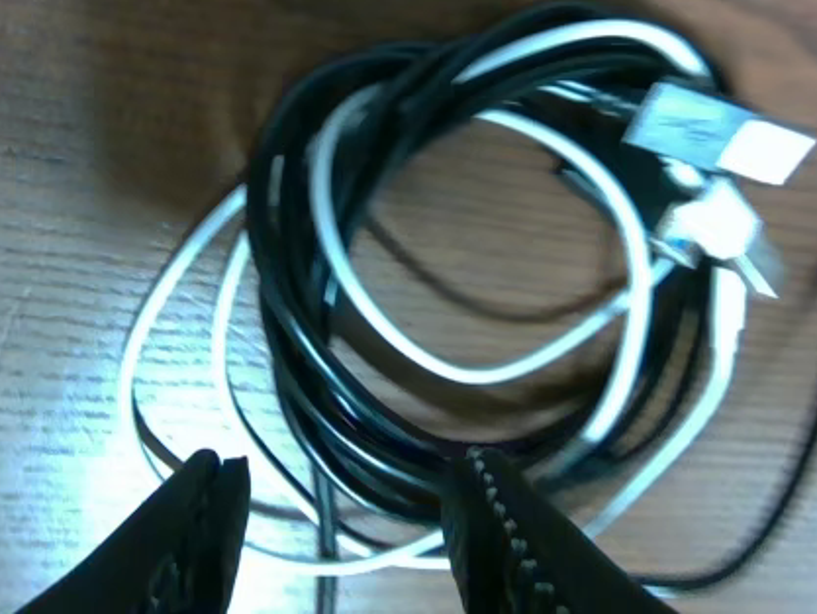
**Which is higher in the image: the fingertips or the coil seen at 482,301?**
In the image, the coil seen at 482,301 appears higher than the fingertips.

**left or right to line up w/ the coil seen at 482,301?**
Right, that's it.

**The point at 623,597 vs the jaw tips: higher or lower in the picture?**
In the picture, the point at 623,597 appears lower than the jaw tips.

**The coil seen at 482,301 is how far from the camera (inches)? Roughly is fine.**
Looks like 6 inches.

